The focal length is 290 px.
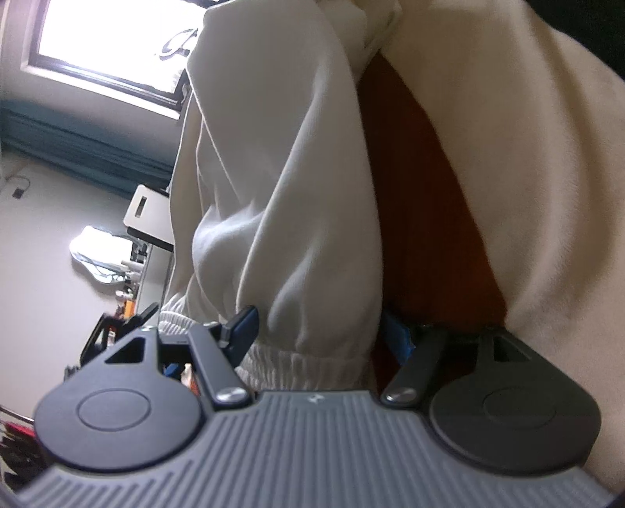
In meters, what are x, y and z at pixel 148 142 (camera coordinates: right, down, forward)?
(-1.155, -0.710, 1.667)

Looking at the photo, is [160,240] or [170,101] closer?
[160,240]

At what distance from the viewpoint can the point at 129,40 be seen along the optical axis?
3.981 ft

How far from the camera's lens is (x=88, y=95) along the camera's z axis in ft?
4.247

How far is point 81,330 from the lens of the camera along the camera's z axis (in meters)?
1.204

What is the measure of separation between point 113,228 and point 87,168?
0.502 meters

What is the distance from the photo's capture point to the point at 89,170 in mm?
1570

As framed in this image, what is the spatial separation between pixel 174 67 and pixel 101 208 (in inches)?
44.14

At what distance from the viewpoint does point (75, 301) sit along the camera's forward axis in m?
1.260

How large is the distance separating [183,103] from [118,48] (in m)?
0.660

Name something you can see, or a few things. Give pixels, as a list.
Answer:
- white soft-knit garment (281, 187)

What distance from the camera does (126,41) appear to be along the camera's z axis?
120.8cm

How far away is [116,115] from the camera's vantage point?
146.5 centimetres

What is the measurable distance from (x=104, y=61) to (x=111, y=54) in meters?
0.076

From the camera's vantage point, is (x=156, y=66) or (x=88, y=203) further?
(x=88, y=203)

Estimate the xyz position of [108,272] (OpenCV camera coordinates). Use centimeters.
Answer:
(-128.1, 16.8, 145.7)

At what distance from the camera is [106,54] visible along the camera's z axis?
1.216 metres
